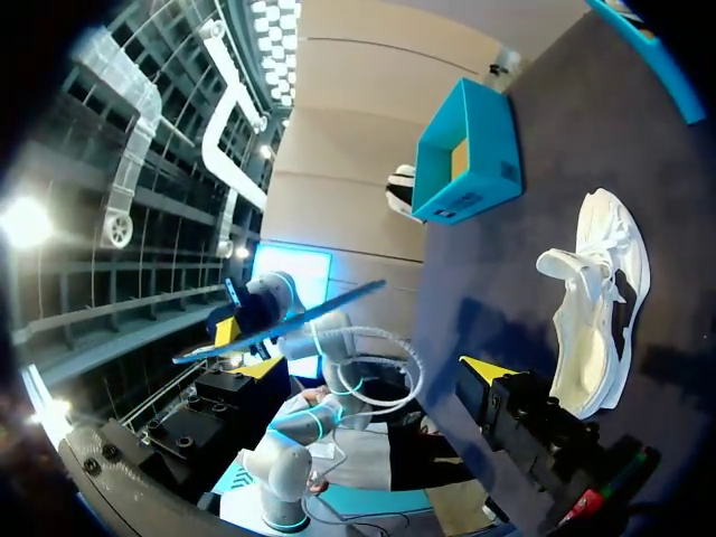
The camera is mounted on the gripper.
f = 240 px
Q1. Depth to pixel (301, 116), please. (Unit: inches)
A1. about 74.2 inches

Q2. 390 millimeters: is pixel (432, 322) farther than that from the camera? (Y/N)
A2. Y

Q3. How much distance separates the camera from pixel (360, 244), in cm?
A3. about 206.4 centimeters

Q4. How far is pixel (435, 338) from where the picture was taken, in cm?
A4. about 76.2 centimeters

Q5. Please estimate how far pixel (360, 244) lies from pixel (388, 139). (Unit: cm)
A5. about 108.9 centimeters

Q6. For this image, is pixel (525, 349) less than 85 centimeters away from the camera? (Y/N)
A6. Y

